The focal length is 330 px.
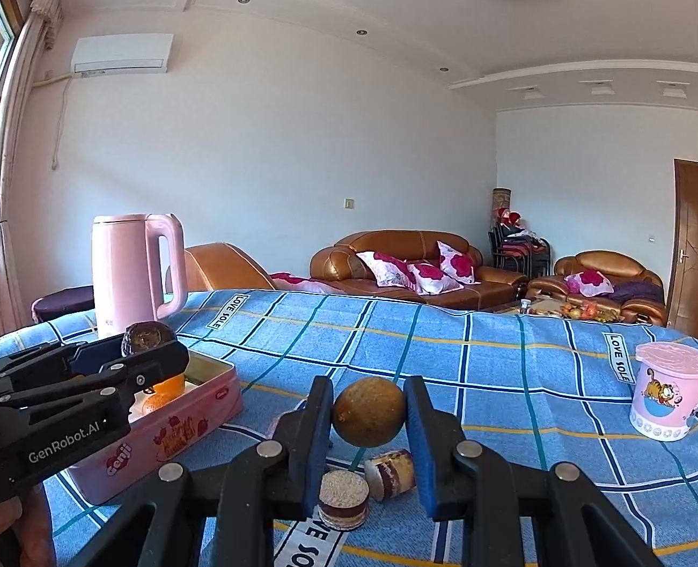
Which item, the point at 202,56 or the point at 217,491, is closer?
the point at 217,491

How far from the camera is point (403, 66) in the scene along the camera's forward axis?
304.0cm

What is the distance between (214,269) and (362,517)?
4.182 ft

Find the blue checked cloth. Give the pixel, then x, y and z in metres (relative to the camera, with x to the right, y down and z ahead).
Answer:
[522, 360], at (0.220, 0.097, 0.369)

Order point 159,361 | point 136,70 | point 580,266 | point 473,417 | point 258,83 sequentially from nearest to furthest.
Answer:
1. point 159,361
2. point 473,417
3. point 136,70
4. point 258,83
5. point 580,266

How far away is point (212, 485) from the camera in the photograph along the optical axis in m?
0.062

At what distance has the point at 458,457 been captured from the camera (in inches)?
2.59

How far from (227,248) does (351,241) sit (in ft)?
5.022

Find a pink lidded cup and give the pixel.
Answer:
(670,395)

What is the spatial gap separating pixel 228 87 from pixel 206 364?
2.572 meters

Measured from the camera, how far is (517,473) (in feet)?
0.199

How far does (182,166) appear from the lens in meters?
2.088

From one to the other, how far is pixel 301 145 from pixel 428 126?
5.346ft

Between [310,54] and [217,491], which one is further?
[310,54]

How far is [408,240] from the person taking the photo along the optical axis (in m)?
3.063

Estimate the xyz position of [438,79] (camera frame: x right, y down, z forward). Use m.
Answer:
(1.053, -2.515, 3.360)

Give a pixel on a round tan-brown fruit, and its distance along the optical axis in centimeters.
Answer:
(369, 412), 10.2 centimeters

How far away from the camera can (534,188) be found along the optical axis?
3751 millimetres

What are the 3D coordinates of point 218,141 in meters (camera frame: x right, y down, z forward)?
(-0.999, -1.080, 2.201)

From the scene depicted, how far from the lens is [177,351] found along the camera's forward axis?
0.522ft

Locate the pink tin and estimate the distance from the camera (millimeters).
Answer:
(174, 427), 227 millimeters
